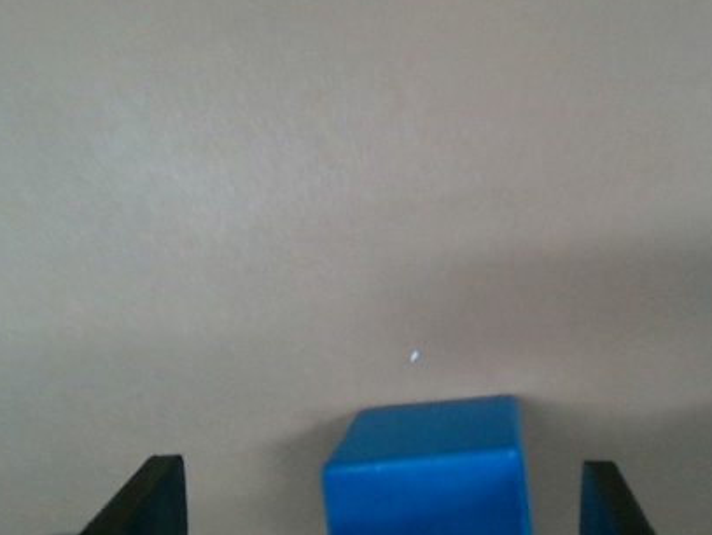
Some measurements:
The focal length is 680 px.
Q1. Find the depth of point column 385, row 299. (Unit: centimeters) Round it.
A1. ~21 centimetres

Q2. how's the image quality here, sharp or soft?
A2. It's a bit soft and grainy, with fairly dim lighting.

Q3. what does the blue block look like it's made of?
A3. Smooth plastic or painted material

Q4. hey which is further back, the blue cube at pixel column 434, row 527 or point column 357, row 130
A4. point column 357, row 130

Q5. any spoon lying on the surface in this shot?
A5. No, there's no spoon in view.

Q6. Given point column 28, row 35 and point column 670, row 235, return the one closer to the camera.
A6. point column 670, row 235

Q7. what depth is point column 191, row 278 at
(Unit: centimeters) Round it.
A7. ~23 centimetres

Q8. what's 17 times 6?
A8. 17 times 6 is 102.

